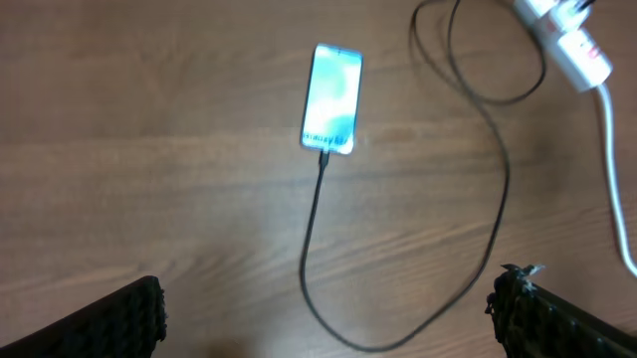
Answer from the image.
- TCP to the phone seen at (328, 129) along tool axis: 37.6 cm
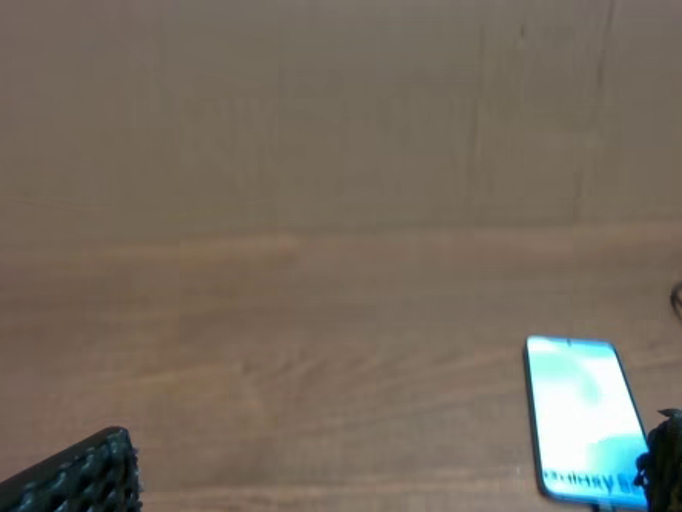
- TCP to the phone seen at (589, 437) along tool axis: 18.9 cm
